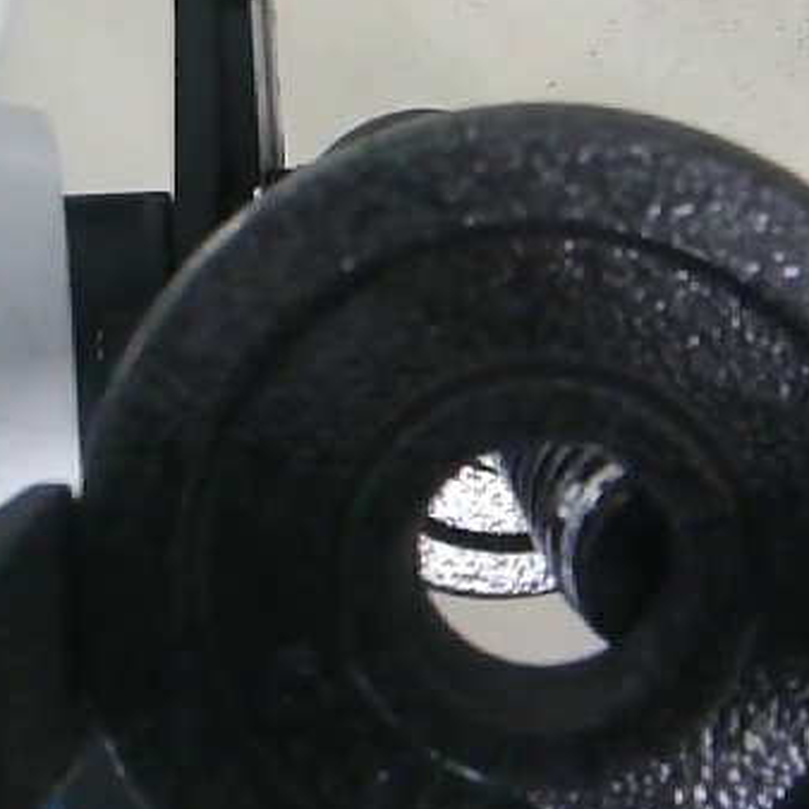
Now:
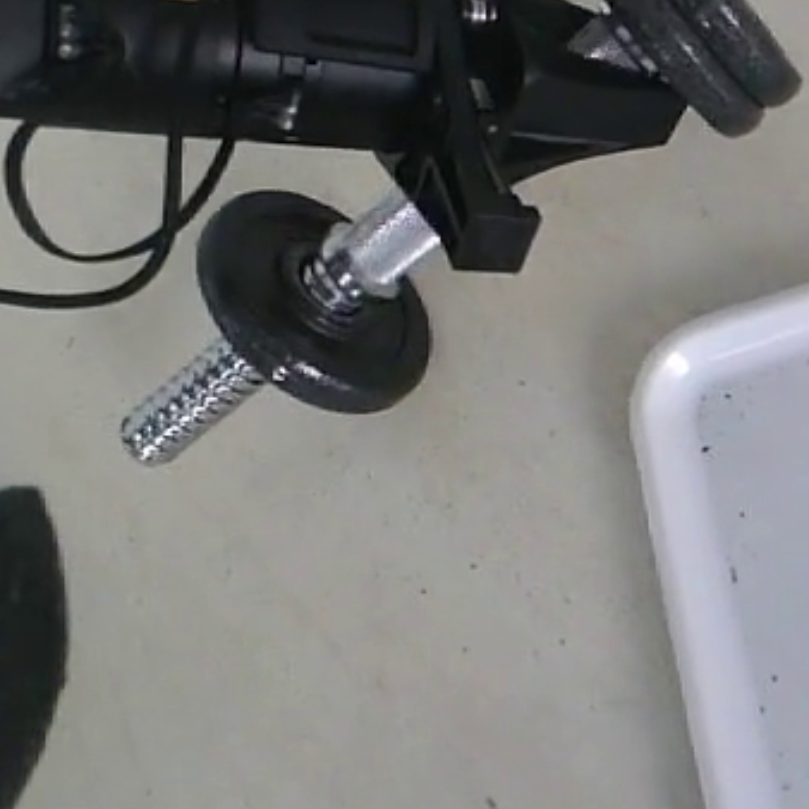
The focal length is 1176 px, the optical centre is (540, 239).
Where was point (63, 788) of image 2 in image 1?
hidden
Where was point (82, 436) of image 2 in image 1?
hidden
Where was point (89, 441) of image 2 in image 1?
hidden
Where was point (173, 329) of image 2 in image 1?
hidden
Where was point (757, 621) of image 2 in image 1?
out of view
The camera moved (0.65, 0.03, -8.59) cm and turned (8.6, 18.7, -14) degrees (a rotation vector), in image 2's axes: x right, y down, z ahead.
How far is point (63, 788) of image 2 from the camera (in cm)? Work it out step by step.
Same point in image 1: hidden, so can't triangulate
Estimated depth ≈ 42.9 cm
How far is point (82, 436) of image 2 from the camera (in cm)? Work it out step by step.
Same point in image 1: hidden, so can't triangulate
Estimated depth ≈ 50.0 cm
